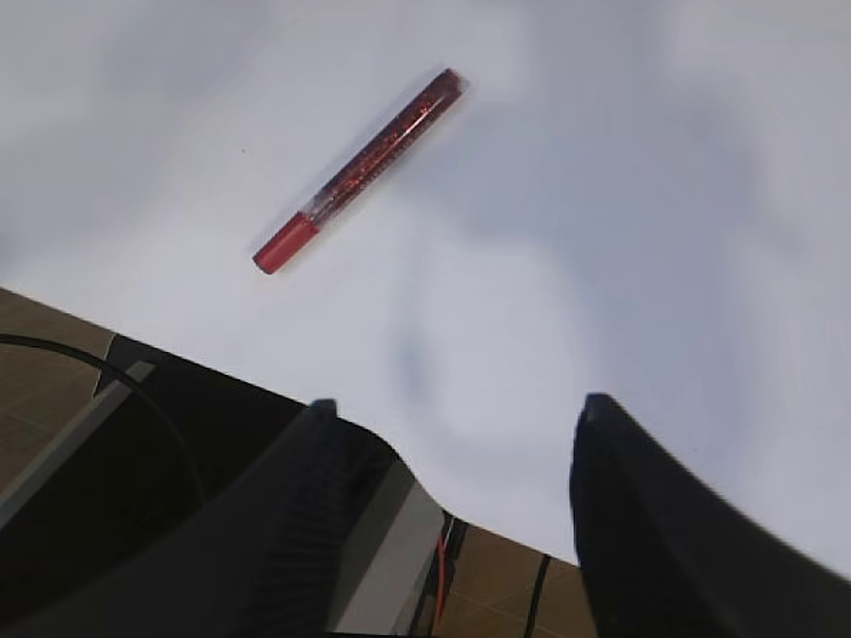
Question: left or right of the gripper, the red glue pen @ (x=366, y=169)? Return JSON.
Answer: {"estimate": "left"}

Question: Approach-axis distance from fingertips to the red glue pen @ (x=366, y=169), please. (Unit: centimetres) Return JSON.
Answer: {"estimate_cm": 22.2}

